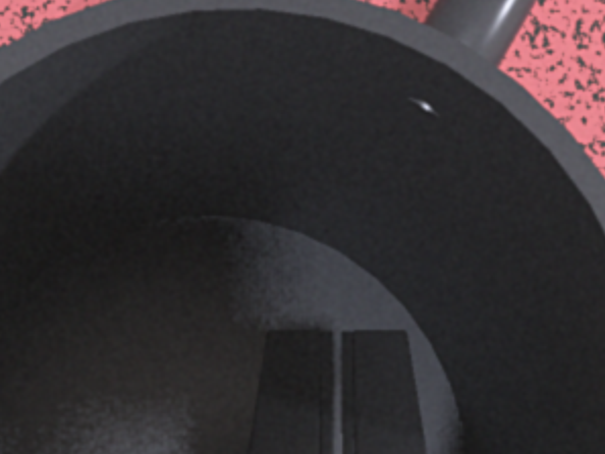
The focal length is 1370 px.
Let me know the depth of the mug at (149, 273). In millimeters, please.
205 millimeters.
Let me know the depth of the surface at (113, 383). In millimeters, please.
200 millimeters.
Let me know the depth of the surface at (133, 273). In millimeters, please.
204 millimeters.
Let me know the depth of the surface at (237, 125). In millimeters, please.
169 millimeters.
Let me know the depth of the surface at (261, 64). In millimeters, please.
149 millimeters.
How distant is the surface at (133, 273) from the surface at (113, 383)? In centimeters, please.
About 1.6 centimeters apart.
